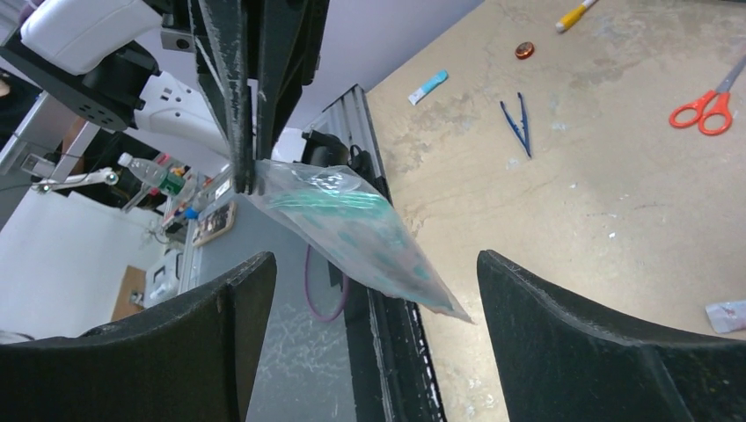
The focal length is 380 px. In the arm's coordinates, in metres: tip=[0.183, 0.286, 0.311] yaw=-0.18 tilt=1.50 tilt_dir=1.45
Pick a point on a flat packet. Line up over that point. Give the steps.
Flat packet: pixel (726, 314)
Going straight down, the gripper lands at: (375, 256)
Gap right in the image ≈ 0.124 m
Gap up in the image ≈ 0.031 m, after correcting for the viewing angle (in raw pixels, the point is below the landing spot)
Image right, in the arm's axes = (cos(yaw), sin(yaw)) = (cos(-0.18), sin(-0.18)) = (0.984, -0.179)
Image up, in the arm's axes = (-sin(yaw), cos(yaw)) = (0.179, 0.984)
Move = gap right * image right + gap up * image up = 0.124 * (0.984, -0.179) + 0.031 * (0.179, 0.984) = (0.128, 0.008) m
New position = tip + move = (0.183, 0.286) + (0.128, 0.008) = (0.311, 0.294) m
Length of the move = sqrt(0.128^2 + 0.008^2) = 0.128 m
Lined up before the move (within 0.02 m)? 0.128 >= 0.02, so no
